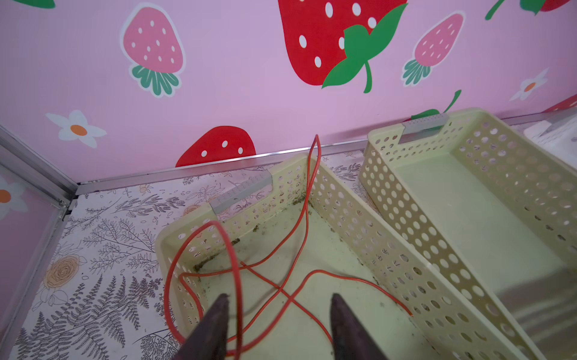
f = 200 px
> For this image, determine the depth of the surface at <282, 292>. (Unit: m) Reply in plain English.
Somewhere near 0.249 m.
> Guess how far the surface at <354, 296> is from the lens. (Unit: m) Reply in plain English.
The depth is 0.246 m.
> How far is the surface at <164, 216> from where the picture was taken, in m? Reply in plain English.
I'd estimate 0.316 m.
